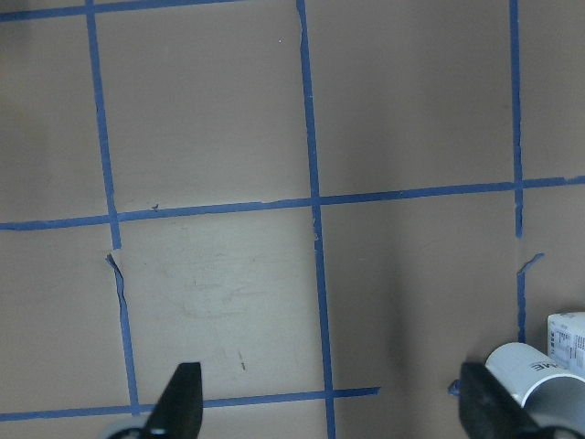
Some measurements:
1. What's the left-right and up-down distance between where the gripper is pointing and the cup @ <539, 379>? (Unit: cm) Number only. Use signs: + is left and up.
[-23.5, -13.3]
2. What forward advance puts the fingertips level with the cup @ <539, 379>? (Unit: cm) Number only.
25.9
